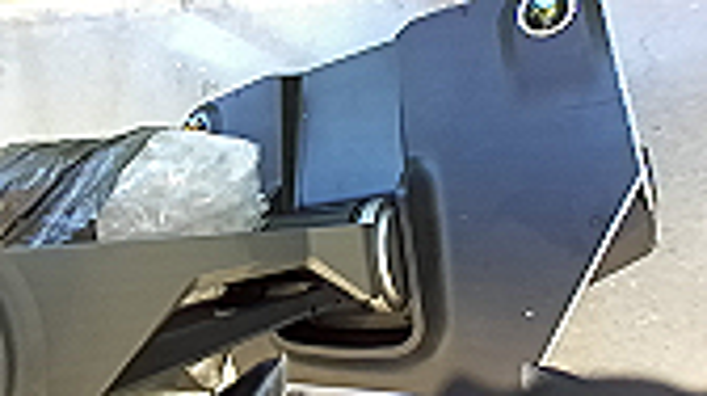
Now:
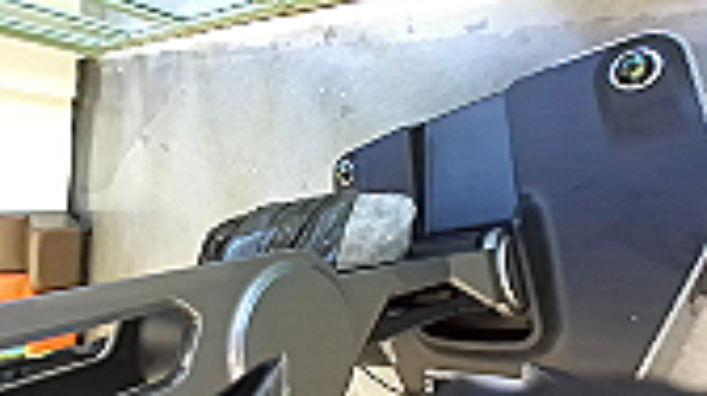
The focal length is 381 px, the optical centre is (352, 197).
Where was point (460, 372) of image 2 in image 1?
[325, 380]
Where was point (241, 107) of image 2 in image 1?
[78, 87]
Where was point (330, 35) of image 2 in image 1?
[187, 1]
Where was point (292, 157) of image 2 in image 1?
hidden
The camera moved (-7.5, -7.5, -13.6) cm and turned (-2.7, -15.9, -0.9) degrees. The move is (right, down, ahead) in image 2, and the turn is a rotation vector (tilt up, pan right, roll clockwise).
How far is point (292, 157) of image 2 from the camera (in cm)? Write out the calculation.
In image 1: hidden, so can't triangulate
Depth ≈ 142.5 cm
